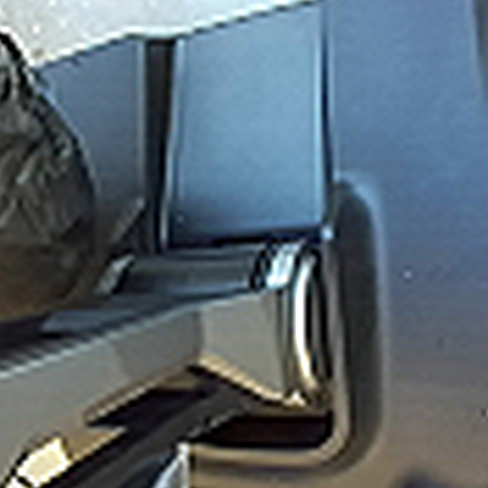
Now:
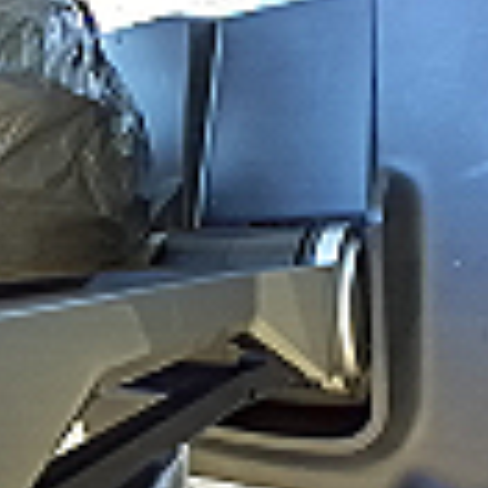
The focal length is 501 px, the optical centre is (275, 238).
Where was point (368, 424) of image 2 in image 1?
[331, 435]
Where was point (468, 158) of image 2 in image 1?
[410, 170]
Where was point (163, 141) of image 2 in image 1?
[119, 168]
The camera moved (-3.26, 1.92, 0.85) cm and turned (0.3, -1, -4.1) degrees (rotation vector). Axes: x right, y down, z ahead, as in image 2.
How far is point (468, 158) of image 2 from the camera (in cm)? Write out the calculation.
In image 1: (410, 170)
Lens distortion: small
With the camera's turn undone = (410, 170) rotated by (-0.3, 1, 4.1) degrees = (424, 183)
Disparity in x = 424 − 468 = -44 px
Pixels from centre = 424 − 275 = 149 px
Depth = (focal length × move right − pixels from centre × move ahead) / disparity = (501 × (-3.26) − 149 × 0.85) / (-44) = (-1633.26 − 126.65) / (-44) = -1759.91 / (-44) = 40.0 cm
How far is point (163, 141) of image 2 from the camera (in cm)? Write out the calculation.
In image 1: (119, 168)
Lens distortion: small
With the camera's turn undone = (119, 168) rotated by (-0.3, 1, 4.1) degrees = (134, 160)
Disparity in x = 134 − 163 = -29 px
Pixels from centre = 134 − 275 = -141 px
Depth = (focal length × move right − pixels from centre × move ahead) / disparity = (501 × (-3.26) − (-141) × 0.85) / (-29) = (-1633.26 − (-119.85)) / (-29) = -1513.41 / (-29) = 52.2 cm
